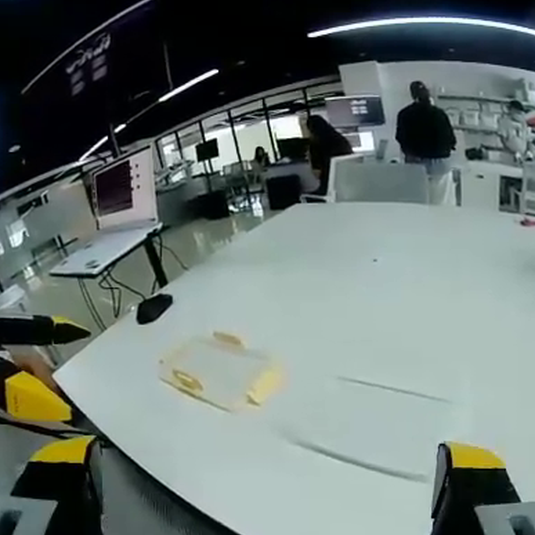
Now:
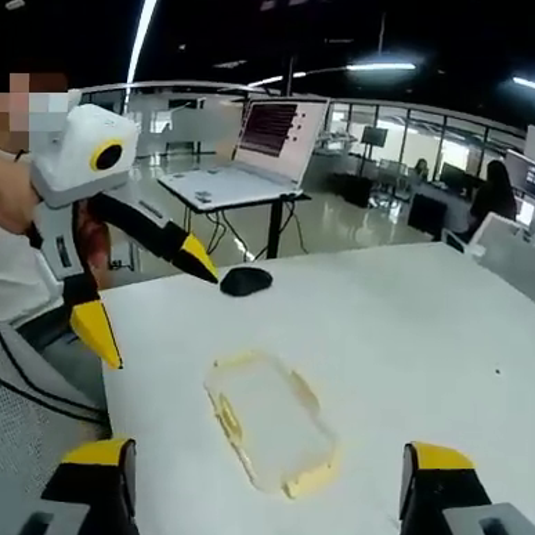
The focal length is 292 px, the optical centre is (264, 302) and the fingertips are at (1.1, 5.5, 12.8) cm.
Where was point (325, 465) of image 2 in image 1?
[270, 371]
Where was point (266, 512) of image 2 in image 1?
[246, 421]
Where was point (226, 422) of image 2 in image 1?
[186, 387]
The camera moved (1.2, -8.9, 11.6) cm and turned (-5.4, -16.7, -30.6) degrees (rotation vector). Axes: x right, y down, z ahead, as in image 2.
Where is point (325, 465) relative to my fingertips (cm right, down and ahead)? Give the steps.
In image 1: (270, 371)
Lens distortion: too large to triangulate
Estimated depth: about 26.8 cm
Right of the camera: about 6.3 cm
Down from the camera: about 17.1 cm
From the fingertips = (right, down, depth) - fingertips = (6.3, 17.1, 26.8) - (1.1, 5.5, 12.8) = (5.2, 11.6, 14.0) cm
Would the fingertips close on that exact spot? no
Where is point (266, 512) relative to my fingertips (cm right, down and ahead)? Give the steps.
In image 1: (246, 421)
Lens distortion: too large to triangulate
Estimated depth: about 22.2 cm
Right of the camera: about 0.1 cm
Down from the camera: about 19.6 cm
From the fingertips = (right, down, depth) - fingertips = (0.1, 19.6, 22.2) - (1.1, 5.5, 12.8) = (-1.0, 14.1, 9.4) cm
Would the fingertips close on that exact spot? no
